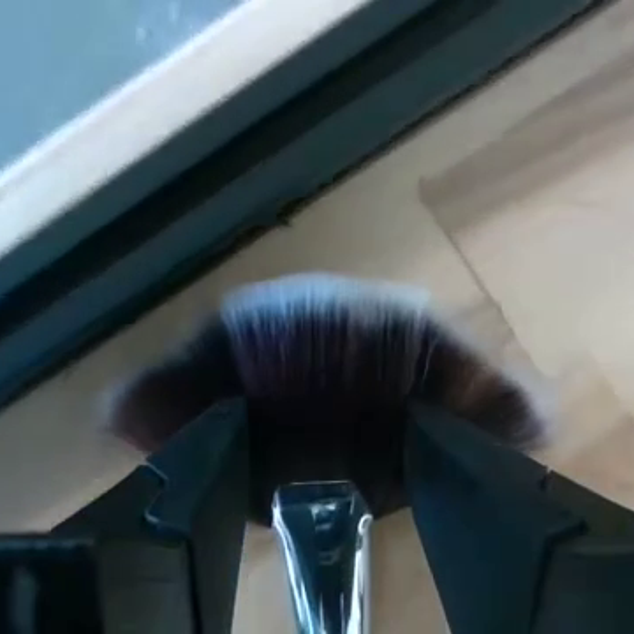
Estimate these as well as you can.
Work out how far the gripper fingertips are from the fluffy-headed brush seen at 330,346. 0.7 in.
